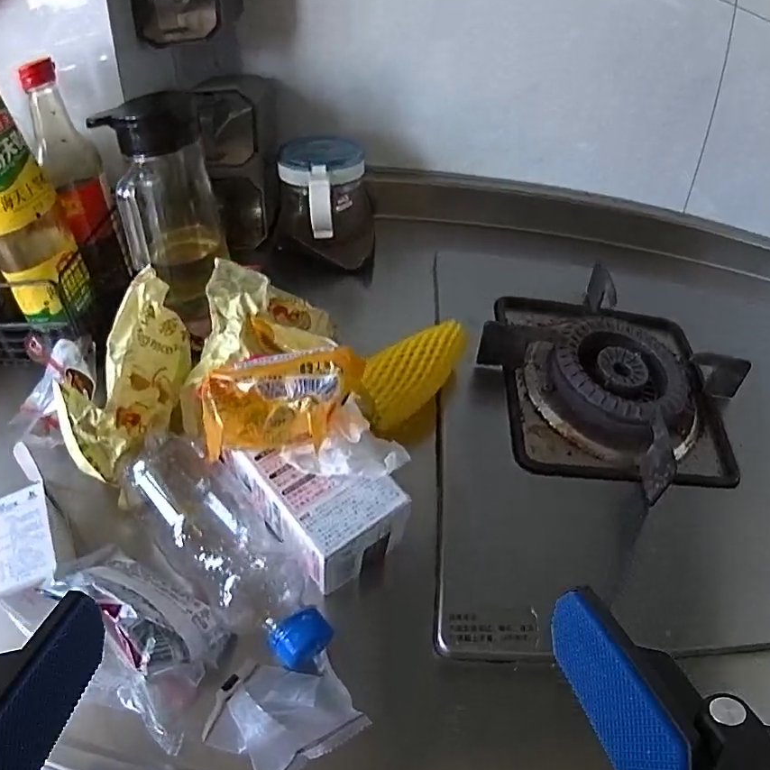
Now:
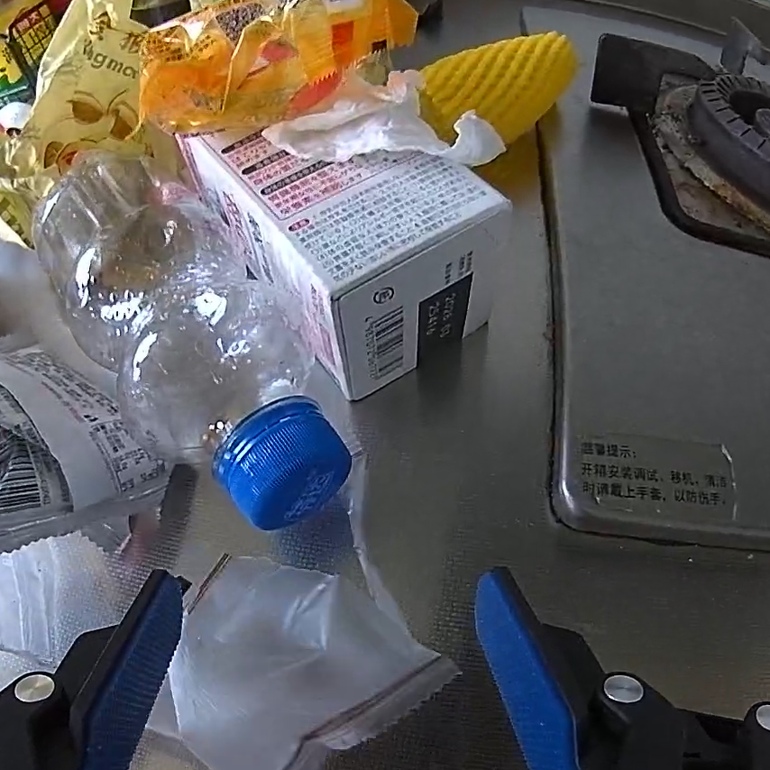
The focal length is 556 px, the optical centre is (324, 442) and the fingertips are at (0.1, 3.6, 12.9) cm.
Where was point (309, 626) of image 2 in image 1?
[304, 699]
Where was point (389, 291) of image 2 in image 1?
[350, 551]
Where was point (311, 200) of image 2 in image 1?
[309, 500]
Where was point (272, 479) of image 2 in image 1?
[300, 647]
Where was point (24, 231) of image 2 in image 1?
[102, 470]
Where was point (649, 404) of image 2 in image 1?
[489, 588]
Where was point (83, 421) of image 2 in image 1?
[186, 613]
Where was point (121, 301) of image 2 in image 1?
[210, 554]
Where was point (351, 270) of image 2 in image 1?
[333, 545]
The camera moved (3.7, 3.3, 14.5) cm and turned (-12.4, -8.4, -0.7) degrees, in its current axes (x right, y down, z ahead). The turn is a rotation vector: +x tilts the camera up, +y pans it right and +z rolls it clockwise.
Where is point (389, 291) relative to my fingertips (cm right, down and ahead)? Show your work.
Same point in image 1: (350, 551)
Lens distortion: small
Without the rotation = (350, 551) rotated by (12.4, 8.4, 0.7) degrees = (431, 431)
Disparity in y = 431 - 291 = 140 px
Pixels from centre = 431 - 442 = -11 px
Depth = (focal length · move down - pixels from centre · move ahead) / disparity = (556 · 3.3 - (-11) · 14.5) / 140 = (1834.8 - (-159.5)) / 140 = 1994.3 / 140 = 14.2 cm
Right of the camera = (x - centre x) · depth / focal length = (389 - 324) · 14.2 / 556 = 1.7 cm
Down from the camera = (y - centre y) · depth / focal length = (291 - 442) · 14.2 / 556 = -3.9 cm
From the fingertips = (right, down, depth) - fingertips = (1.7, -3.9, 14.2) - (0.1, 3.6, 12.9) = (1.6, -7.5, 1.3) cm
Between the fingers? no
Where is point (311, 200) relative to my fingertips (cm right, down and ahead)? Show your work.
Same point in image 1: (309, 500)
Lens distortion: too large to triangulate
Depth ≈ 13.7 cm
Right of the camera ≈ -0.3 cm
Down from the camera ≈ -6.4 cm
From the fingertips = (right, down, depth) - fingertips = (-0.3, -6.4, 13.7) - (0.1, 3.6, 12.9) = (-0.4, -10.0, 0.8) cm
Between the fingers? no
